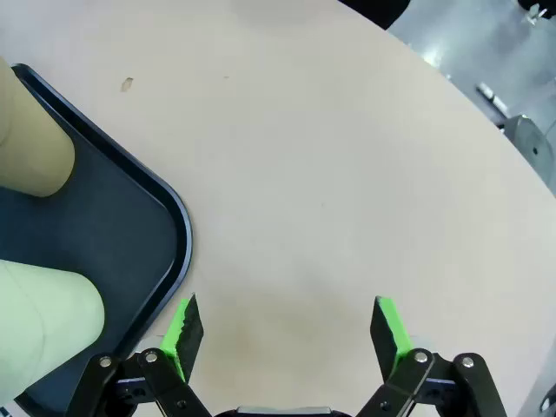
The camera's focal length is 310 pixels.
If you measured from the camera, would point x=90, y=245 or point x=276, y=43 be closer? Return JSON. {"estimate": "point x=90, y=245"}
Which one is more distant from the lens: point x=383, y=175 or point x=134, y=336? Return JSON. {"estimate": "point x=383, y=175"}
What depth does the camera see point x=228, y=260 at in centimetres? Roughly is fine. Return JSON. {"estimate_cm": 25}
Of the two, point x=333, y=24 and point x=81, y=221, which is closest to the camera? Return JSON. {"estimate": "point x=81, y=221"}
